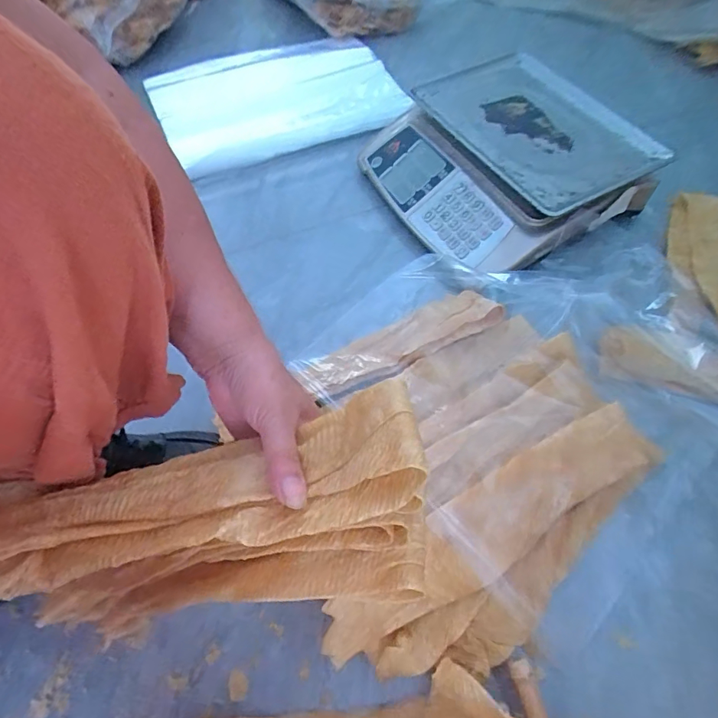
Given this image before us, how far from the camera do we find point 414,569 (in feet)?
0.860

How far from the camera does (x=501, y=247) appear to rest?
24.21 inches

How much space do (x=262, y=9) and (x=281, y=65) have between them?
33.8 cm

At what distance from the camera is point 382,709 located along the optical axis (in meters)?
0.409

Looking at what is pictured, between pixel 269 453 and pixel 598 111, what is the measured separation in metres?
0.747

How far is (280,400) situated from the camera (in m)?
0.302

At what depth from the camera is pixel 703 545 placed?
0.478 metres

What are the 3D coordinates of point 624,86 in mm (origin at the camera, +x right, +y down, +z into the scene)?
(551, -564, 928)

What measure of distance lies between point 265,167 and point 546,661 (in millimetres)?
789

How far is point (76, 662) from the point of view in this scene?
0.429m

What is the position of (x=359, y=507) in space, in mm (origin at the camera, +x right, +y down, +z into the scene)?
(0, 83, 252)

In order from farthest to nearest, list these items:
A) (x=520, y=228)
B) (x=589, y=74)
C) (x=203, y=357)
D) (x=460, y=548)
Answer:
(x=589, y=74)
(x=520, y=228)
(x=460, y=548)
(x=203, y=357)

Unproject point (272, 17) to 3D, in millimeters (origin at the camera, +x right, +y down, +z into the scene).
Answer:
(-216, -855, 1123)

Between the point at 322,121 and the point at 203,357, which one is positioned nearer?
the point at 203,357

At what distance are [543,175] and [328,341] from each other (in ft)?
1.246

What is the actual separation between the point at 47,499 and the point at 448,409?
1.174 feet

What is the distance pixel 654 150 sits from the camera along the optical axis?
63.6 cm

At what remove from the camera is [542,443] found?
0.462 meters

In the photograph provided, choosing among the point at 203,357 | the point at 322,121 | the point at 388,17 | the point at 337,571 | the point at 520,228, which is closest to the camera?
the point at 337,571

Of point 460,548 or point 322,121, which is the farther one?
point 322,121

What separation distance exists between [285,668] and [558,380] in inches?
15.95

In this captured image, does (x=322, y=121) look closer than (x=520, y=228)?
No

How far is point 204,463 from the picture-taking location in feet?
1.002
